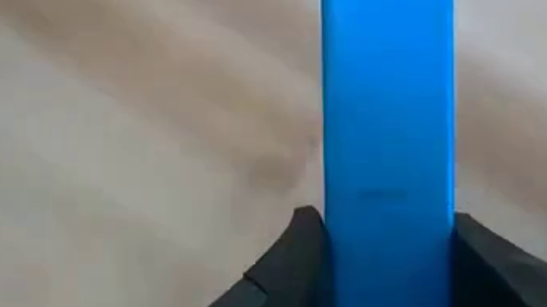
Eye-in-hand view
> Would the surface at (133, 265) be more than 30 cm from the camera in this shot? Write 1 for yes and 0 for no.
0
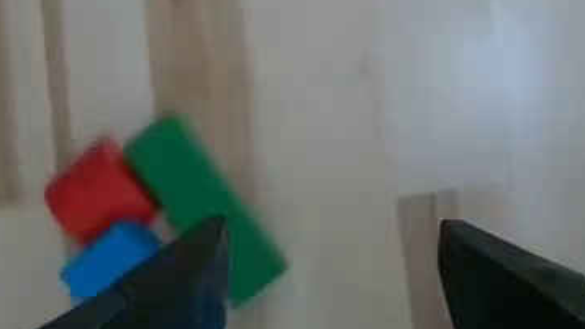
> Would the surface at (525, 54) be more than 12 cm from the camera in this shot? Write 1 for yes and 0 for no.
1
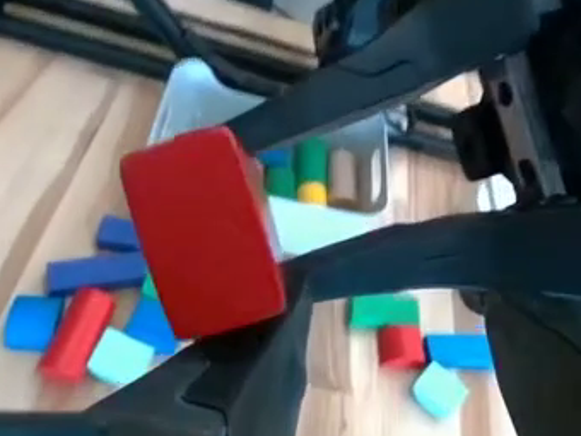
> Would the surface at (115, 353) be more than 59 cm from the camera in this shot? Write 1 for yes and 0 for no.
0
